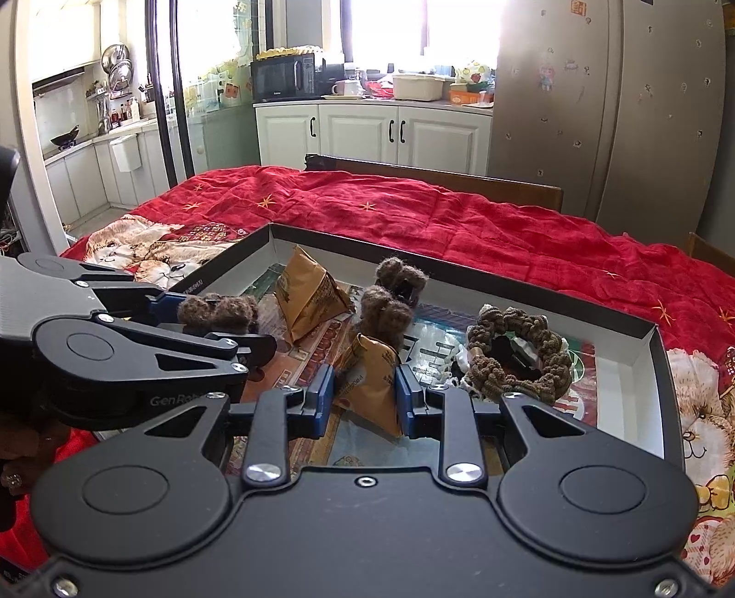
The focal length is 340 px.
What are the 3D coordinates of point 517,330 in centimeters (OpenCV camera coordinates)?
(8.8, 2.4, 18.5)

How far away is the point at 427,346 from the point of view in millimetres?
214

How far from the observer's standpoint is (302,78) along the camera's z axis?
158.9 cm

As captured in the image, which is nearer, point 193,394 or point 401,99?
point 193,394

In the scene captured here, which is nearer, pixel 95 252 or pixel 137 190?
pixel 95 252

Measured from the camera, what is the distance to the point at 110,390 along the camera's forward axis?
0.260 feet

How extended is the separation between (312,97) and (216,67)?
2.228 feet

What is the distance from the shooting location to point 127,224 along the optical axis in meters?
0.398

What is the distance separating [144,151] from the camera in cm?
213.4

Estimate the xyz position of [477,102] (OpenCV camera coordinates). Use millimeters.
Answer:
(546, -904, 1423)

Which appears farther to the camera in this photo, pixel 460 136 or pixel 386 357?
pixel 460 136

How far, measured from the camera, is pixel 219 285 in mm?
251

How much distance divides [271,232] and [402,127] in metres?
1.475

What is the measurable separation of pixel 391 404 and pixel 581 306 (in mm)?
152

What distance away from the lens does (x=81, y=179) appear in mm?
2424

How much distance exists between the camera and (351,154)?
1731 millimetres

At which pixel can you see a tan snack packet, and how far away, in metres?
(375,382), 0.137 metres

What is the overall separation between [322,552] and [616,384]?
0.718 feet
